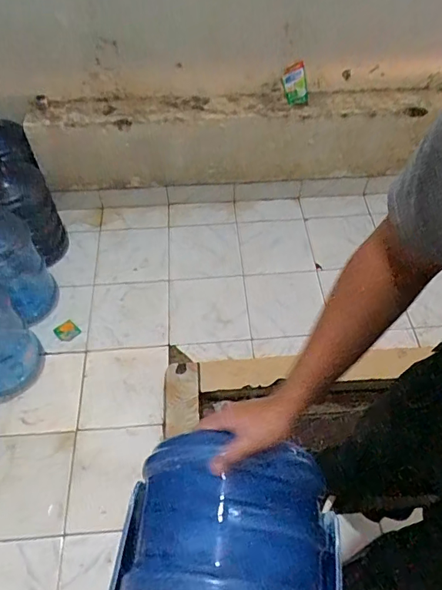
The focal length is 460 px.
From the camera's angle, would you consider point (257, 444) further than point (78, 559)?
No

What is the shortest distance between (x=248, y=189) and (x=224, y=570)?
1.54 metres

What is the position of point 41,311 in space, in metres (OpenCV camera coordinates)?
(-0.619, 0.058, 1.585)

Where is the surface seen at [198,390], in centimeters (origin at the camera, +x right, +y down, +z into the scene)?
(-6.9, 28.9, 139.2)

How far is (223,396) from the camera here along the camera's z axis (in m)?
1.40

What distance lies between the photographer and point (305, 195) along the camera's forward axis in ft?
6.17

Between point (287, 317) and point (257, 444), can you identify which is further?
point (287, 317)

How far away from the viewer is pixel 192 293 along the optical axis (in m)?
1.71

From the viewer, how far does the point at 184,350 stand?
155.8 cm

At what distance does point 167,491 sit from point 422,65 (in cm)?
171.9

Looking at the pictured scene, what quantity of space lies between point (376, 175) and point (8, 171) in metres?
1.34

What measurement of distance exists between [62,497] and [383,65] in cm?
176.9

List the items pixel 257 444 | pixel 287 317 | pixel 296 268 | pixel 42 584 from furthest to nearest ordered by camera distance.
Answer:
pixel 296 268 > pixel 287 317 > pixel 42 584 > pixel 257 444

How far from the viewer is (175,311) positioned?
5.469 ft

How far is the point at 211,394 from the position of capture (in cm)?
139.3

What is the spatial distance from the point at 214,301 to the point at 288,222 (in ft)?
1.58

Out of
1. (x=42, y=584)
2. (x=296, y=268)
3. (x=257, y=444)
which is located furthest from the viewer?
(x=296, y=268)

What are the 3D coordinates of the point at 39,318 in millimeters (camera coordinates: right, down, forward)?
(-628, 82, 1586)

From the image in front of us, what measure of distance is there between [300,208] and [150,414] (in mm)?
1025

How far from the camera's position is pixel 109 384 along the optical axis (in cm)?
149.8

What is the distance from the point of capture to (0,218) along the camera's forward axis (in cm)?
147.1

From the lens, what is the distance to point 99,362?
1554 millimetres

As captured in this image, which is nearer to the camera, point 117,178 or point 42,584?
point 42,584
